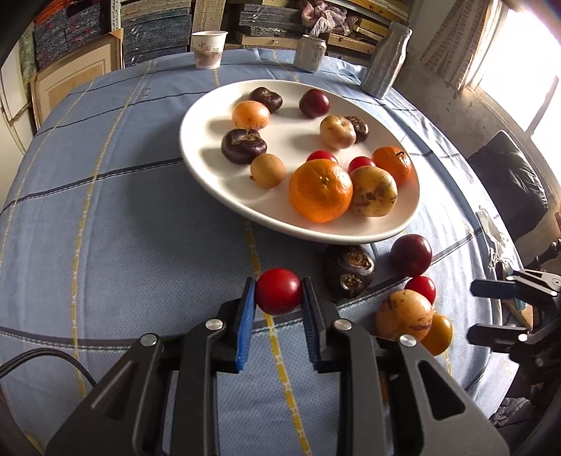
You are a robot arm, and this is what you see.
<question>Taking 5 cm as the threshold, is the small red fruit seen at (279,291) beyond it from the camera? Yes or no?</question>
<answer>Yes.</answer>
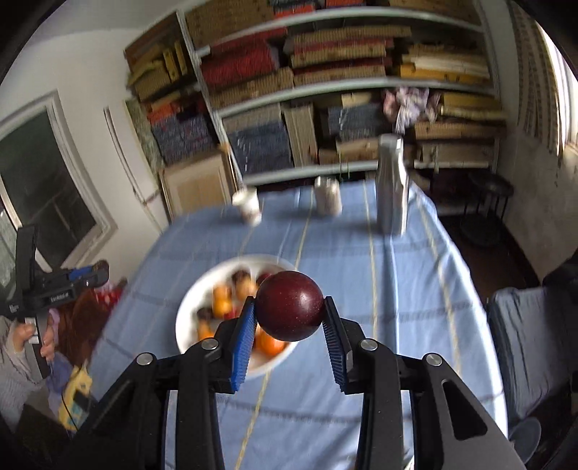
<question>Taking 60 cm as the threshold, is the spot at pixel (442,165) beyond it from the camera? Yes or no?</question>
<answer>Yes.</answer>
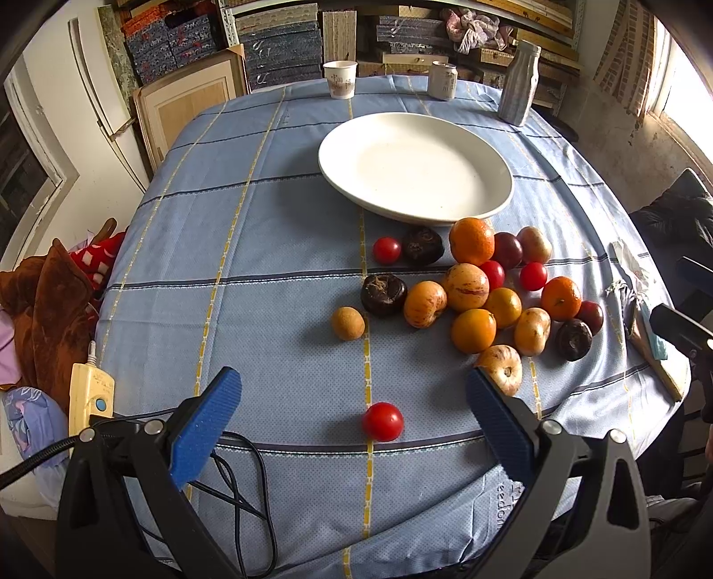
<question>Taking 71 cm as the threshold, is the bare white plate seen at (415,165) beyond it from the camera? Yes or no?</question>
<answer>No.</answer>
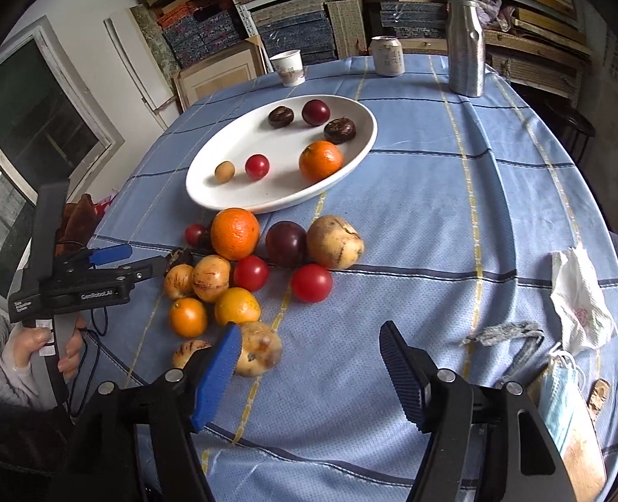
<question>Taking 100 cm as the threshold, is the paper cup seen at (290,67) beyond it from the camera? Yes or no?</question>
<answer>No.</answer>
